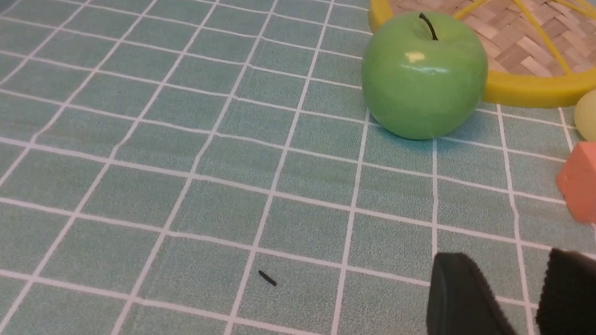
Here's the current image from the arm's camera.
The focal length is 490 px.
Prompt: What is the depth value of the spot at pixel 103,264, in inches?
Response: 9.6 inches.

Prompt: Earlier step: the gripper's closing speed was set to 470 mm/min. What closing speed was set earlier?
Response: 470 mm/min

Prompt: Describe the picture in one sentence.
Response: A green apple sits beside a yellow-rimmed woven basket on a green-grey cloth with a white grid, with dark gripper fingers at the lower right and partly visible yellowish and reddish objects at the right edge.

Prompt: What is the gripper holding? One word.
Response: Nothing

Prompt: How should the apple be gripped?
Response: Gently, around its sides.

Prompt: Would you say the green apple at pixel 423,74 lies more than 7 inches from where the camera is?
Response: Yes.

